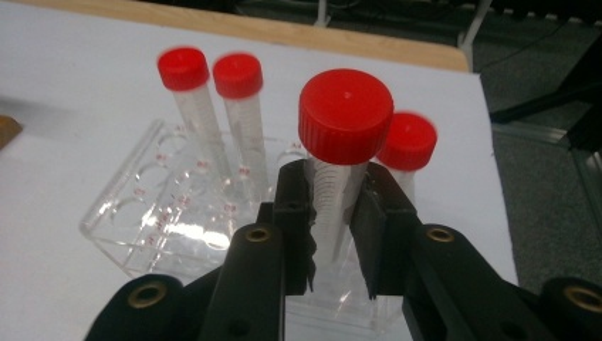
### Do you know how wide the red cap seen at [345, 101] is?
around 0.017 m

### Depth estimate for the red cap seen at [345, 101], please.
around 0.059 m

